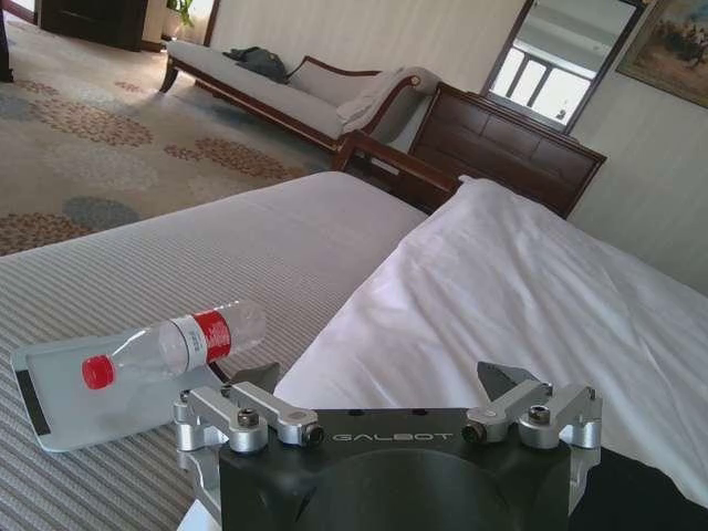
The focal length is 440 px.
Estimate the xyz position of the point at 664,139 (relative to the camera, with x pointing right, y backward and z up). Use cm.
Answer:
(208.4, -293.9, 89.3)

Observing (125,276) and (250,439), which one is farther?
(125,276)

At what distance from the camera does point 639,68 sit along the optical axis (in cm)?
286.2

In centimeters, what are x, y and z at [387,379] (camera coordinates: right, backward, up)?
(2.5, -35.0, -8.7)

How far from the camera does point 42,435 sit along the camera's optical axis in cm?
37.7

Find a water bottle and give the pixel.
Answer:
[168, 345]

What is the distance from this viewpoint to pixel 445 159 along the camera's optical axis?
3008 mm

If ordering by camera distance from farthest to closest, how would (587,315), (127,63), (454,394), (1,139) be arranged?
(127,63)
(1,139)
(587,315)
(454,394)

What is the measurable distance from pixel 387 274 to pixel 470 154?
8.343 feet

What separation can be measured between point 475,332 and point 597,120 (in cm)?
317.4

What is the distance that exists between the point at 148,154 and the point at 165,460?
6.854 ft

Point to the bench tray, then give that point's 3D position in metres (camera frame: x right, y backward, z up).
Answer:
[45,404], at (-0.290, -0.403, -0.124)

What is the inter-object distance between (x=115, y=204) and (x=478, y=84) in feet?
8.654

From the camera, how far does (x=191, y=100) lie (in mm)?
3361

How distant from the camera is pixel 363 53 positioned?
340.0cm

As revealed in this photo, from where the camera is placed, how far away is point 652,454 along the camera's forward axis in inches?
17.59

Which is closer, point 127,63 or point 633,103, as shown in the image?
point 633,103

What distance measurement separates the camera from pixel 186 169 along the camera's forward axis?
2186 mm

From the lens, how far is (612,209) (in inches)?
124.50
